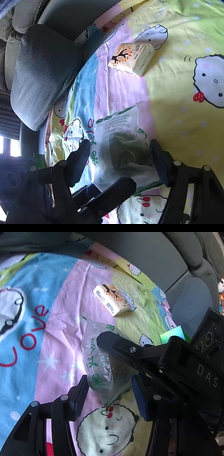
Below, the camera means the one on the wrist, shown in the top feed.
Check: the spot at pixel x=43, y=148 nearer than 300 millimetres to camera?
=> no
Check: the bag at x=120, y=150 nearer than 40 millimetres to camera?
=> no
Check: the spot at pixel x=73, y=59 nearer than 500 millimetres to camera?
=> yes
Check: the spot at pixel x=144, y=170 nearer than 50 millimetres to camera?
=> no
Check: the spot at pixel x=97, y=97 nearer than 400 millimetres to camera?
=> yes
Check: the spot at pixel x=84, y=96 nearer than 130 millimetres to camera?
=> no
